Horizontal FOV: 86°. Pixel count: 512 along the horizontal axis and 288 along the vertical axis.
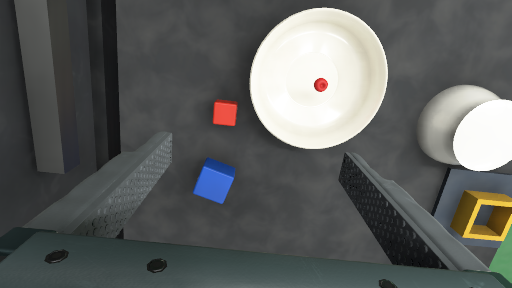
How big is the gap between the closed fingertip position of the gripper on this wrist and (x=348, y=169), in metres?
0.066

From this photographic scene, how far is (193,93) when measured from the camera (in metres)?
0.408

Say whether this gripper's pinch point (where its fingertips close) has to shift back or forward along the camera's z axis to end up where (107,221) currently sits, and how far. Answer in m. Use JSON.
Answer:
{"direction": "back", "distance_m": 0.095}

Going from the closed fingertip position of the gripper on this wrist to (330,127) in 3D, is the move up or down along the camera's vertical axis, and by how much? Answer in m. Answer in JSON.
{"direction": "up", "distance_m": 0.034}

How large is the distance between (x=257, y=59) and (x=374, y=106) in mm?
170

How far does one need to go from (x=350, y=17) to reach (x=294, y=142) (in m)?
0.171

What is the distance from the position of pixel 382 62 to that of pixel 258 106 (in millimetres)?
169

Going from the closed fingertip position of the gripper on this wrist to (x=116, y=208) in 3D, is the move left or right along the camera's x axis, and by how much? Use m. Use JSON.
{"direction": "left", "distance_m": 0.063}

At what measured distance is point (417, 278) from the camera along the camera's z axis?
0.074 m

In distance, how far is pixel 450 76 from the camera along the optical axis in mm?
407

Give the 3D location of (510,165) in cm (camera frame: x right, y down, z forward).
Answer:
(42.2, 3.6, 45.4)

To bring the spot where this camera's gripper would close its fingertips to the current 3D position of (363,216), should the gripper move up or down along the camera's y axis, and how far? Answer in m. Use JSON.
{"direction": "down", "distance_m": 0.034}

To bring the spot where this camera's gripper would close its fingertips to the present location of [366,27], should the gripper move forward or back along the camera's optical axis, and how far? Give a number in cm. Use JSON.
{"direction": "forward", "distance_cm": 12.9}

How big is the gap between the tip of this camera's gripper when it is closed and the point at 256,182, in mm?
253

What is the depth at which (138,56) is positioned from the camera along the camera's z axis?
1.281 feet

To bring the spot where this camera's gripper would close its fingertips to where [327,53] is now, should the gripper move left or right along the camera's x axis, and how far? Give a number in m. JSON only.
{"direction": "right", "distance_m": 0.099}

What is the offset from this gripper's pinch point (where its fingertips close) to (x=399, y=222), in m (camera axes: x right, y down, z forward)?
(0.066, 0.027, -0.080)

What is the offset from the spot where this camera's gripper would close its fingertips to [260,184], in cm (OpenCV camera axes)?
(0.6, 5.8, 24.9)

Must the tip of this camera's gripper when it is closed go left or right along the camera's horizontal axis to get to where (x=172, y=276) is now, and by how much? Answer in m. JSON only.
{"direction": "left", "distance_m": 0.021}

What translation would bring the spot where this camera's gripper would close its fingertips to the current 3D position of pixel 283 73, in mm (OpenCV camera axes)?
(38, -111, 184)
